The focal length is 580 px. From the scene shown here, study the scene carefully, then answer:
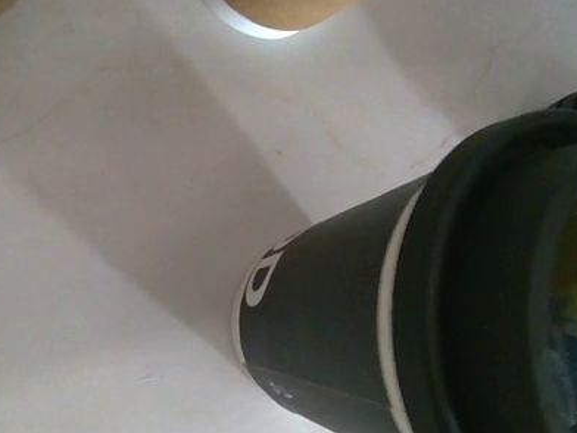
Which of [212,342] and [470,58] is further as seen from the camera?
[470,58]

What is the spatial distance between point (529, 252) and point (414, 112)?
16.8 centimetres

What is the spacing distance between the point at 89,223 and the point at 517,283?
0.427 feet

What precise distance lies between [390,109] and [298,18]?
0.064m

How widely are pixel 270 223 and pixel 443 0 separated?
5.58 inches

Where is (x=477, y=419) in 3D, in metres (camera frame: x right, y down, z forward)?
(0.032, 0.035, 0.101)

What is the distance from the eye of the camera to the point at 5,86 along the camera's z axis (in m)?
0.175

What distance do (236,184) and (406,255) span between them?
4.35 inches

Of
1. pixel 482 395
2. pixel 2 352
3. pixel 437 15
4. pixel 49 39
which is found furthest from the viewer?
pixel 437 15

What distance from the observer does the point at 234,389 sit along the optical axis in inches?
7.75

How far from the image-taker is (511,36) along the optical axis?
301mm

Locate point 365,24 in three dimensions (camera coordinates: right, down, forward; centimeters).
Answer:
(3.1, -7.9, 25.4)

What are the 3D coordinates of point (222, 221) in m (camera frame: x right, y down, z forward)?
(-0.024, 0.002, 0.205)

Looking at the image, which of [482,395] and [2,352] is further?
[2,352]

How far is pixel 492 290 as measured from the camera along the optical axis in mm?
102

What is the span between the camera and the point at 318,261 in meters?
0.147

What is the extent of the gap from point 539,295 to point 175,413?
128 mm

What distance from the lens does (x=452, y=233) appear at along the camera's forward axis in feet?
0.355

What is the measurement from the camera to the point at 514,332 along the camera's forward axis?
0.321 ft

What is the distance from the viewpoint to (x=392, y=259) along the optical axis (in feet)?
0.373

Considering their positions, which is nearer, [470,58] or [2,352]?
[2,352]

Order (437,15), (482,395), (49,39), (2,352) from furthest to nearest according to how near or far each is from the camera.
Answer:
(437,15) > (49,39) > (2,352) > (482,395)

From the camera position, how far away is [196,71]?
0.210 metres
